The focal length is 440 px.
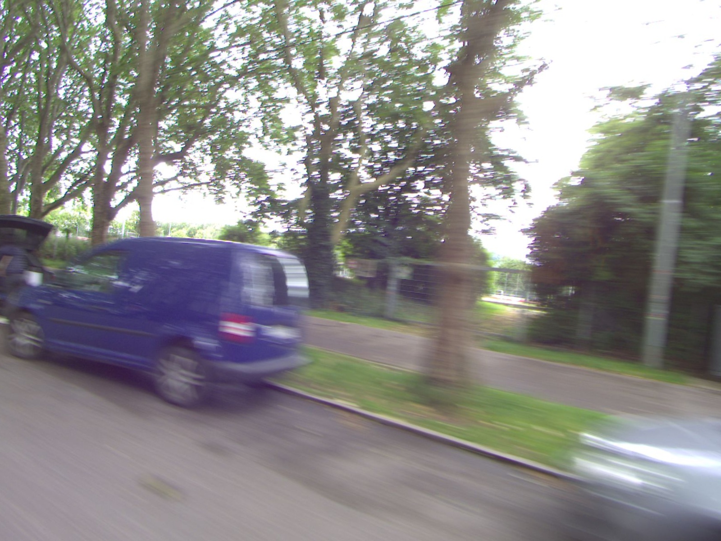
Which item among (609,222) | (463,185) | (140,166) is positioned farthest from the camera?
(609,222)

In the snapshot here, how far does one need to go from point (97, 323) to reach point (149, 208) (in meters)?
5.34

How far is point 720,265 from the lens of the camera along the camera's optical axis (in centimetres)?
1193

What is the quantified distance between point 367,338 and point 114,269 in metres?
6.87

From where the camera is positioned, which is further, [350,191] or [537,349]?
[350,191]

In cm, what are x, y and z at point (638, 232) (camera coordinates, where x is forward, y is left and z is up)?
(1193, -718, 93)

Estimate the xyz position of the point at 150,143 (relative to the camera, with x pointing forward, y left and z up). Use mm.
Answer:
(9827, 4718, 2753)

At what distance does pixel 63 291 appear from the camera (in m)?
5.47

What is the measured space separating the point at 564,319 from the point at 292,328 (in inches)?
430

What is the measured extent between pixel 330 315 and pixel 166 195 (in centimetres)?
2119

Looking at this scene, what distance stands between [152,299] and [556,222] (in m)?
11.4

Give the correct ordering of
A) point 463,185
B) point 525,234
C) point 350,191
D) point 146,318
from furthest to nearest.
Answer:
point 350,191
point 525,234
point 463,185
point 146,318

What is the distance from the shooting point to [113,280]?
511 cm

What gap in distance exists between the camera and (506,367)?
9397 millimetres

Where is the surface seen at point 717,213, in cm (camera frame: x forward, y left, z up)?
(1349, -1031, 156)

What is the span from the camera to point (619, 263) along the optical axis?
49.7ft

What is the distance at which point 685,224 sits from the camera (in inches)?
456

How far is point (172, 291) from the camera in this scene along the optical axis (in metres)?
4.88

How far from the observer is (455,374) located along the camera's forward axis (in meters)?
6.18

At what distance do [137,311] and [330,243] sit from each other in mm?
11633

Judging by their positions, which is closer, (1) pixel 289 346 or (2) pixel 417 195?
(1) pixel 289 346

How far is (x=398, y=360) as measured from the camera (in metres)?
8.81

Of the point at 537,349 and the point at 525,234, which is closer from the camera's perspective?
the point at 537,349
